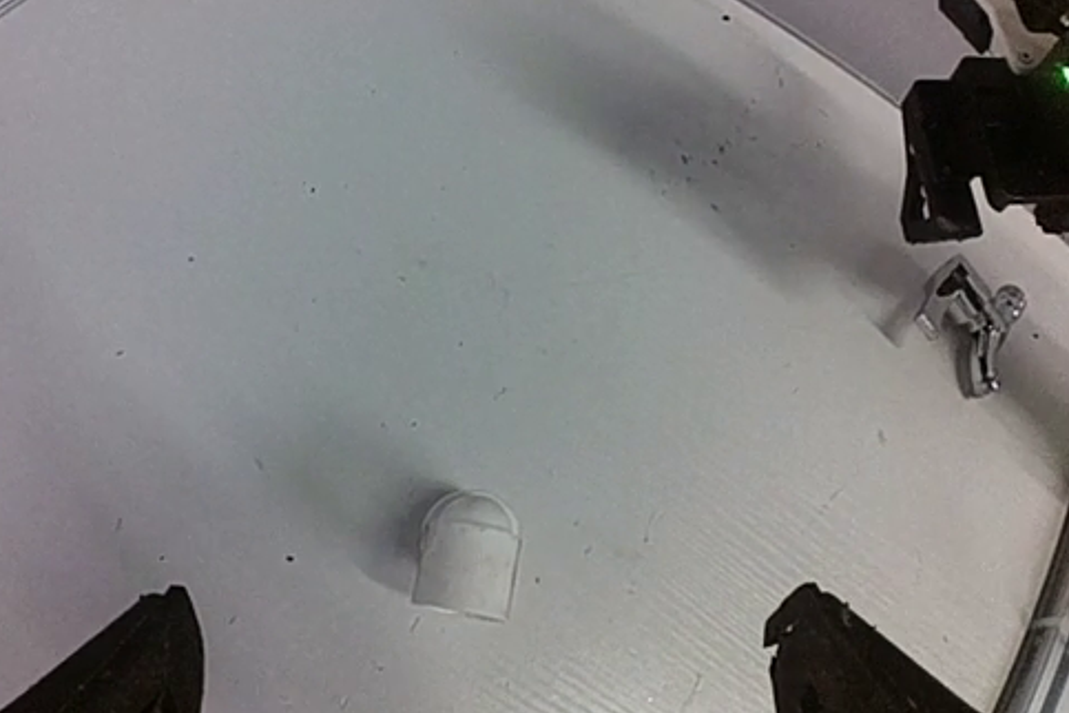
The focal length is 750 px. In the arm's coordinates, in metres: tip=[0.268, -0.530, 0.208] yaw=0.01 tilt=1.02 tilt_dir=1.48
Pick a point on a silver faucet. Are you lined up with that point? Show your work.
Silver faucet: at (961, 302)
Spot straight below the gripper: (419, 666)
Error right in the image ≈ 0.283 m
Error up in the image ≈ 0.164 m
Image right, in the arm's axes = (cos(yaw), sin(yaw)) = (cos(0.01), sin(0.01)) = (1.000, 0.010)
Image up, in the arm's axes = (-sin(yaw), cos(yaw)) = (-0.010, 1.000)
Move = error right × image right + error up × image up = 0.283 × (1.000, 0.010) + 0.164 × (-0.010, 1.000) = (0.281, 0.167) m
Goal = tip + move = (0.268, -0.530) + (0.281, 0.167) = (0.549, -0.363) m
Distance to move = √(0.281² + 0.167²) = 0.327 m
Lined up (within 0.02 m)? 0.327 ≥ 0.02, so no
